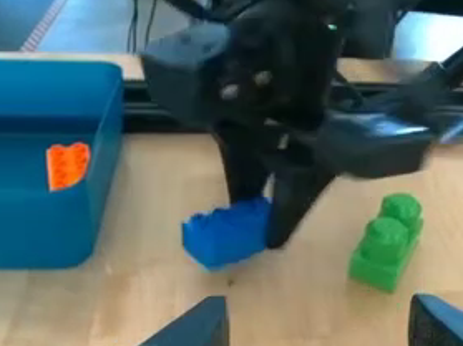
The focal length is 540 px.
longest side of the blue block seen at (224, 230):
2 in
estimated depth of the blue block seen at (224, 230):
13 in
